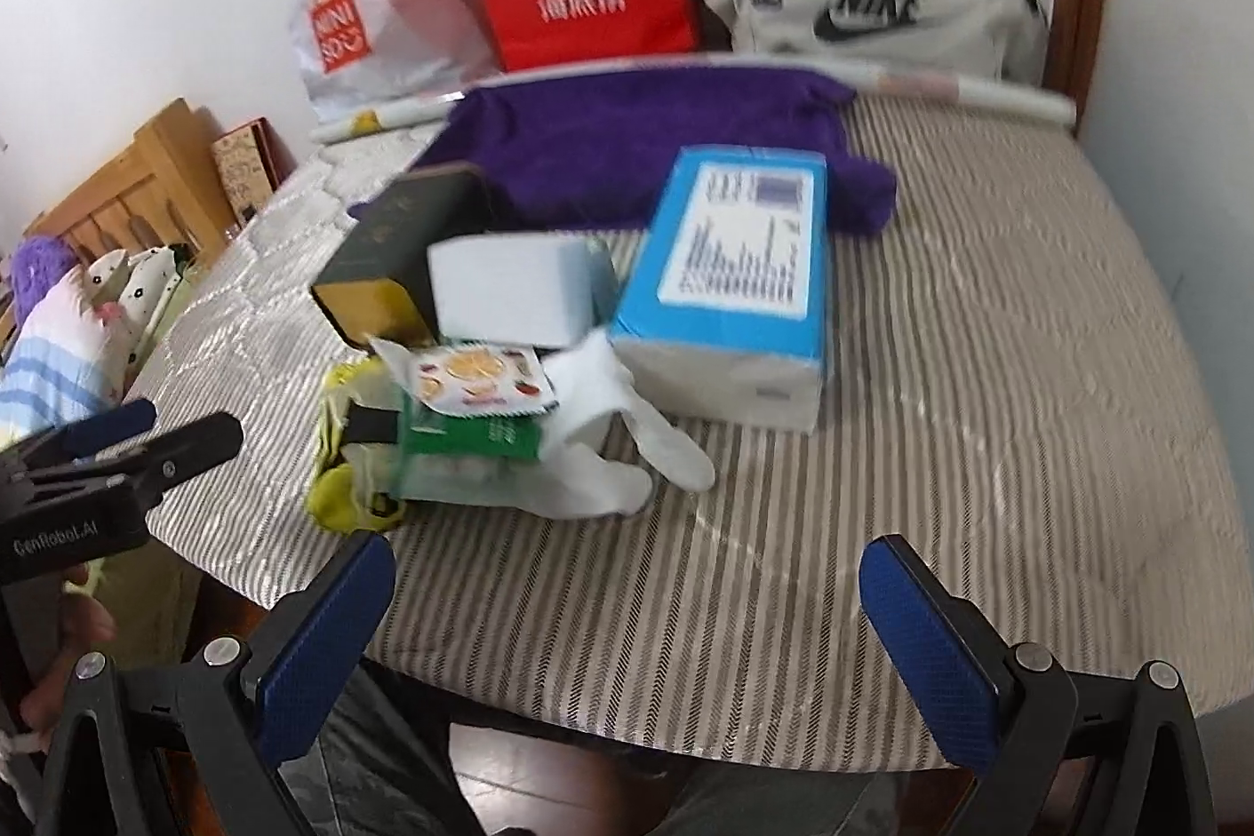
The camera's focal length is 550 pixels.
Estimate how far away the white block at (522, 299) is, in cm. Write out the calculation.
Actual span ≈ 5.7 cm
Edges: (522, 232), (522, 347)
Apparent span = 347 − 232 = 115 px
Distance = focal length × actual span / apparent span = 550 × 5.7 / 115 = 27.3 cm
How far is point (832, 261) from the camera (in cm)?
31.8
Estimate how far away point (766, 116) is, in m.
0.420
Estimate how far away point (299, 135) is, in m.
0.788
